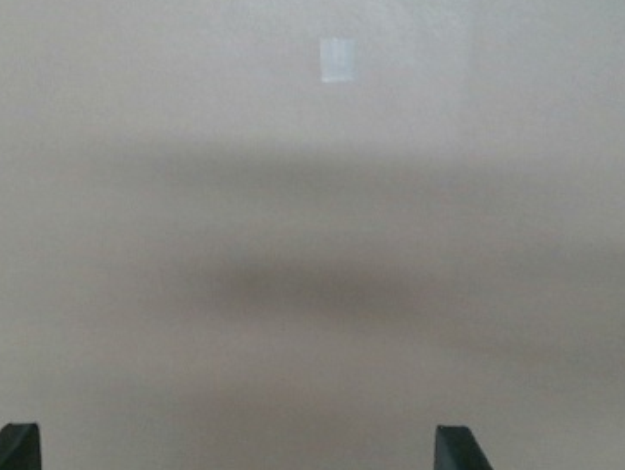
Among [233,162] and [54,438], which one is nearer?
[233,162]

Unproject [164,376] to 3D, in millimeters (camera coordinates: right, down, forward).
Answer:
(-120, 114, 544)

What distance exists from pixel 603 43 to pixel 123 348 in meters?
0.43

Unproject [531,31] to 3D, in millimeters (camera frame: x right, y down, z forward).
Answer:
(151, -141, 461)

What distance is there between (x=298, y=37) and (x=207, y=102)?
8.2cm

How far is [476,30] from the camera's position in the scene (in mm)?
462

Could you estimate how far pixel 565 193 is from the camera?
48.9cm

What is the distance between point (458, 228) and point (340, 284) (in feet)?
0.32

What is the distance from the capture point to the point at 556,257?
502 millimetres

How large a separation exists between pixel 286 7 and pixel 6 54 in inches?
8.48

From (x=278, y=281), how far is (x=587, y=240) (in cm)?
23.1

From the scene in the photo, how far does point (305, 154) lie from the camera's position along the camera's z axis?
0.49m

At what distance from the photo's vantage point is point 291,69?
0.48 metres

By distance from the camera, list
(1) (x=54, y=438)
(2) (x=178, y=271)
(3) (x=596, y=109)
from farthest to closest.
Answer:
1. (1) (x=54, y=438)
2. (2) (x=178, y=271)
3. (3) (x=596, y=109)

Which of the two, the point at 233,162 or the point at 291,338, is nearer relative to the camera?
the point at 233,162

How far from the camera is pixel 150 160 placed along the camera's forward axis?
0.50 metres

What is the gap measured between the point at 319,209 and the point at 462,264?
11.4cm

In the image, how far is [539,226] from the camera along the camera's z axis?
19.55 inches

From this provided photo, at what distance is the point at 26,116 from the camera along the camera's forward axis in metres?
0.49

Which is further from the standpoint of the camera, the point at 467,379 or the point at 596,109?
the point at 467,379

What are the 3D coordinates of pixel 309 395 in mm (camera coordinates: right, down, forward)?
(-4, 126, 541)

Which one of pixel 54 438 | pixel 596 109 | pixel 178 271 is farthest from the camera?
pixel 54 438

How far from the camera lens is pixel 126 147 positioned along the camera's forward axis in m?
0.50
